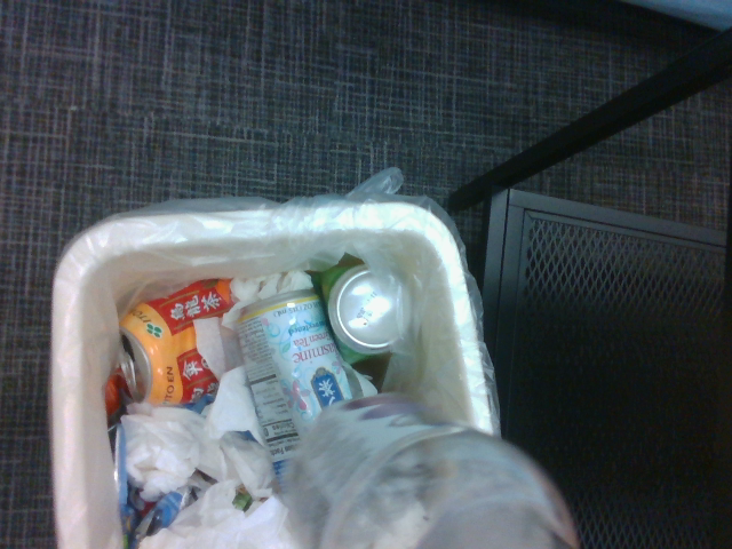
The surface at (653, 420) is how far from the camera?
about 0.938 m
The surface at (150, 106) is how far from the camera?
about 0.831 m
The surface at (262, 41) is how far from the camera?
about 0.875 m
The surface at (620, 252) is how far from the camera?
about 0.944 m
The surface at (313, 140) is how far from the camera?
about 0.884 m
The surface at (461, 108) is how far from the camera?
about 0.944 m
